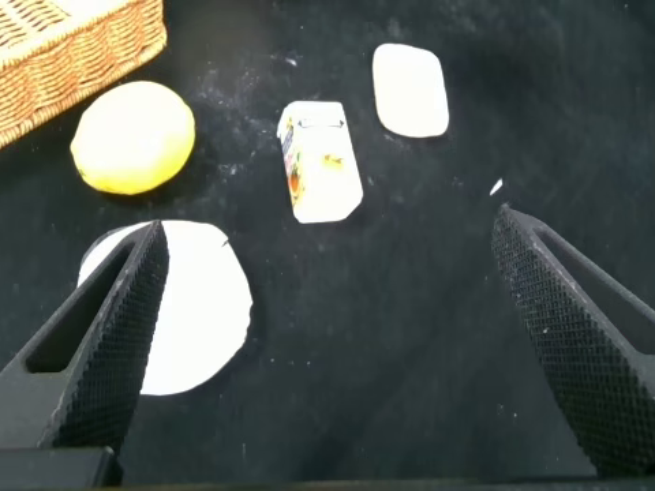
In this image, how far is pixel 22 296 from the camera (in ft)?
0.824

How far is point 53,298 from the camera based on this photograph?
0.841 feet

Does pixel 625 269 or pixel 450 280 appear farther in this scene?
pixel 625 269

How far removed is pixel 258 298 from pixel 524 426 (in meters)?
0.215

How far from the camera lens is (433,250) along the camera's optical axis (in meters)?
0.357

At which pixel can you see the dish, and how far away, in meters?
[201, 307], 0.260 meters

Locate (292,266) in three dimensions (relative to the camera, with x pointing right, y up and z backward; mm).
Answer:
(-25, -15, -315)

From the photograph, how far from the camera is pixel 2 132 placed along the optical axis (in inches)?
10.58

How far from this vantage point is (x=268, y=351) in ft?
0.944

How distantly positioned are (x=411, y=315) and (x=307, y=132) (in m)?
0.153

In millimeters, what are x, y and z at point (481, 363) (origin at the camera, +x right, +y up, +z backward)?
(113, -88, -336)

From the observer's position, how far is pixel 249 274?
30.2 centimetres

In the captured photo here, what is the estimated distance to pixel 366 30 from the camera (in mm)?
419

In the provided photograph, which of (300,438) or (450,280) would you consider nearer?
(300,438)

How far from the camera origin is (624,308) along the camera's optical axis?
90 millimetres

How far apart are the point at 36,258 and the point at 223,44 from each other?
225mm

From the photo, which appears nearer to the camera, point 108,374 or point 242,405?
point 108,374

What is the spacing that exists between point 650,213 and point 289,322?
1.255ft
